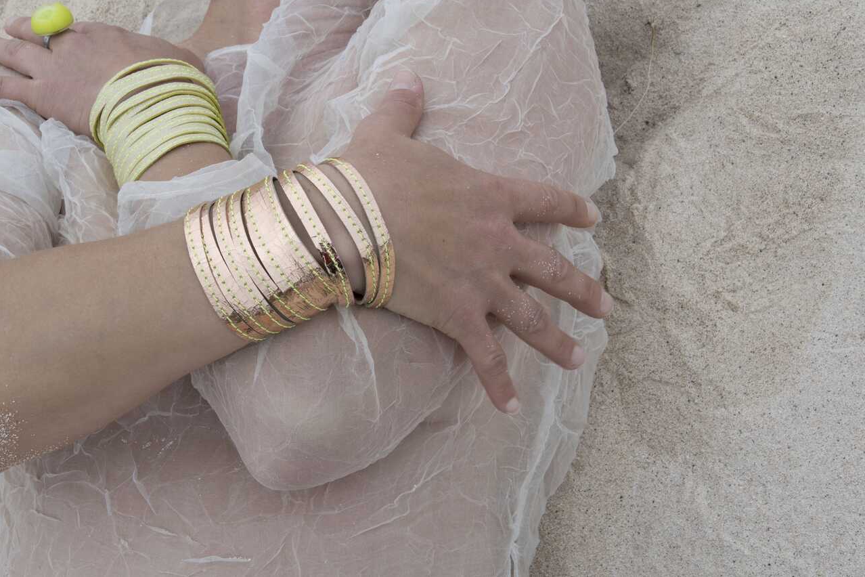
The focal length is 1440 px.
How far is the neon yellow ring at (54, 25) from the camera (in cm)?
86.5
